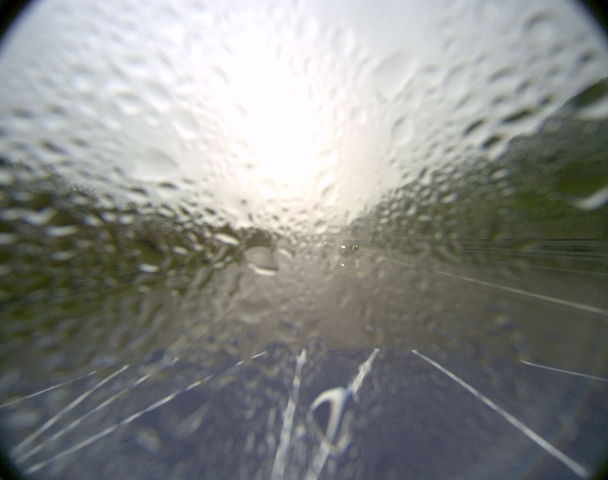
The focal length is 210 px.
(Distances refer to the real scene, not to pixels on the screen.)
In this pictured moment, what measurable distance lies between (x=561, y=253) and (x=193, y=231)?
29.5m

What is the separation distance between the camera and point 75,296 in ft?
16.6

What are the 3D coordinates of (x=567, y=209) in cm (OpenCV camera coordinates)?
(3692, -456, 3007)

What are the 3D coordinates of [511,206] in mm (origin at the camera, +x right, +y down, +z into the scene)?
(39457, -6808, 40778)

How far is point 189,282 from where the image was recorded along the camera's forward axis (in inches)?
378

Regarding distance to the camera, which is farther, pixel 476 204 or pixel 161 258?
pixel 476 204

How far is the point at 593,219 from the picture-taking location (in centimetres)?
2610

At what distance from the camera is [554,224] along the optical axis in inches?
1178

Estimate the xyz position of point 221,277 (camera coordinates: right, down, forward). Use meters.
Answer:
(-4.07, 1.71, 10.37)

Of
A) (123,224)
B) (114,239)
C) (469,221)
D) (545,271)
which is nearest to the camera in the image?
(545,271)

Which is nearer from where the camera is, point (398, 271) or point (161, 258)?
point (398, 271)

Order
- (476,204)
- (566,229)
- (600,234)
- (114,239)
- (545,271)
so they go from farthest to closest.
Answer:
(476,204)
(566,229)
(600,234)
(114,239)
(545,271)

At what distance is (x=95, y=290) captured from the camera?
5.49m

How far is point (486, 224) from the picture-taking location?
4386 centimetres

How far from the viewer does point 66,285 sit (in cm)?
783

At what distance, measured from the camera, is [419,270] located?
35.2 feet

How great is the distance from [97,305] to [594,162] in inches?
2870

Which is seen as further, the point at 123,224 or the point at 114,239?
the point at 123,224

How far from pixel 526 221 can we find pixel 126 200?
5435 centimetres

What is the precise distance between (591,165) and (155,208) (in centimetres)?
7412

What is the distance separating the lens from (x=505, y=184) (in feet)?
212

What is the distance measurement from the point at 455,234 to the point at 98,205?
60.3 m

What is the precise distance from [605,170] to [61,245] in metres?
68.5
